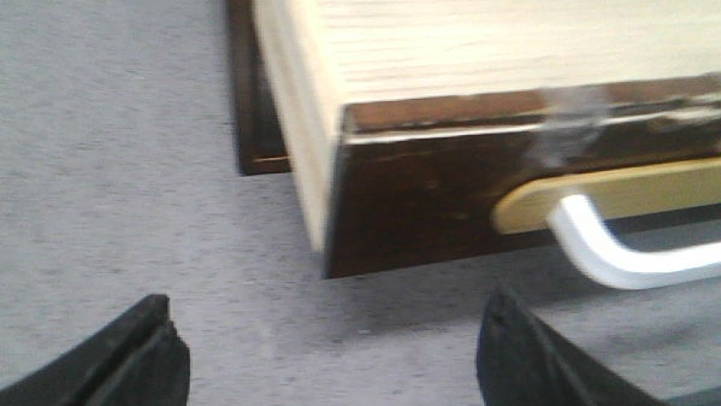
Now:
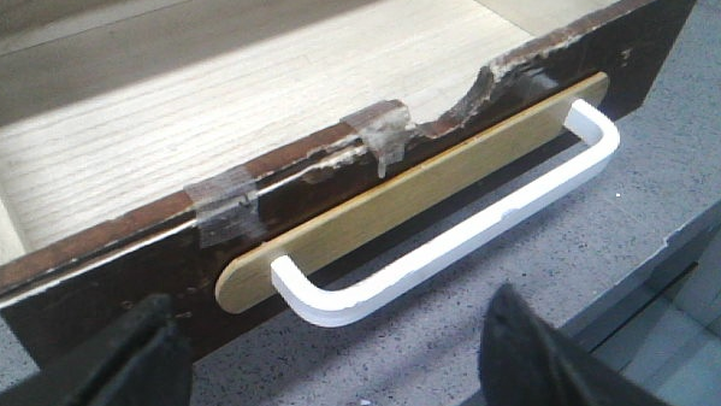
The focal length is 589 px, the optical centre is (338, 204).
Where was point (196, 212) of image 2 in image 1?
[543, 118]
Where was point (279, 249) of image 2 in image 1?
[580, 187]
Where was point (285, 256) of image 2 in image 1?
[581, 195]
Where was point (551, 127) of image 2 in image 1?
out of view
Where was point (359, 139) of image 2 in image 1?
[720, 101]
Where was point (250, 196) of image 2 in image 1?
[598, 121]
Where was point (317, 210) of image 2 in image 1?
[635, 159]
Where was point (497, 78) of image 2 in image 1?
out of view
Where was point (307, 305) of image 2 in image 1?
[595, 254]
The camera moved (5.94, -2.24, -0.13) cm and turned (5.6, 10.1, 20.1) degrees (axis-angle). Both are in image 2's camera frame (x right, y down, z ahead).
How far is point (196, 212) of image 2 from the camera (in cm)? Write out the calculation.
In image 1: (543, 118)
Lens distortion: small
Corrected for the turn = (543, 118) rotated by (-5.6, -10.1, -20.1) degrees = (403, 133)
Shift in x = 403 - 196 = 207 px
Pixels from centre = 403 - 338 = 65 px
Depth = (focal length * move right - pixels from centre * move ahead) / shift = (589 * 5.94 - 65 * (-0.13)) / 207 = (3498.66 - (-8.45)) / 207 = 3507.11 / 207 = 16.9 cm
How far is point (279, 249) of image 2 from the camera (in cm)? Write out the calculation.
In image 1: (580, 187)
Lens distortion: small
Corrected for the turn = (580, 187) rotated by (-5.6, -10.1, -20.1) degrees = (458, 183)
Shift in x = 458 - 279 = 179 px
Pixels from centre = 458 - 338 = 120 px
Depth = (focal length * move right - pixels from centre * move ahead) / shift = (589 * 5.94 - 120 * (-0.13)) / 179 = (3498.66 - (-15.6)) / 179 = 3514.26 / 179 = 19.6 cm
